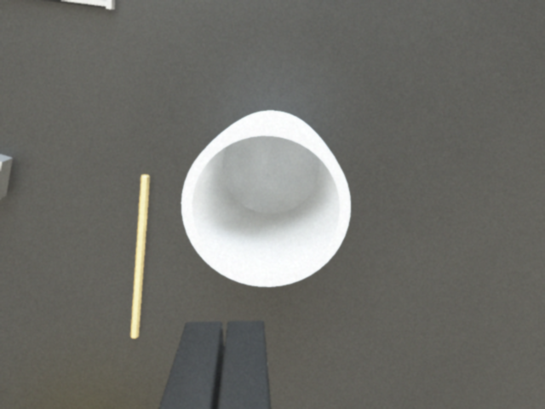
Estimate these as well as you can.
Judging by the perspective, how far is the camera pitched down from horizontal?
74 degrees.
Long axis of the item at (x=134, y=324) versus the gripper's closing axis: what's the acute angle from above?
81 degrees.
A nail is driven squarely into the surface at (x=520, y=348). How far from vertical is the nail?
0 degrees.
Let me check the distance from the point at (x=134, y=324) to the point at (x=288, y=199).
0.082 m.
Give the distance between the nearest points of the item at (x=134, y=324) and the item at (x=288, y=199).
0.025 m.
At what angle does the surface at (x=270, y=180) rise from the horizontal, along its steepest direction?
0 degrees.
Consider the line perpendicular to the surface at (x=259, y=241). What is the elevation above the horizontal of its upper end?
3 degrees.
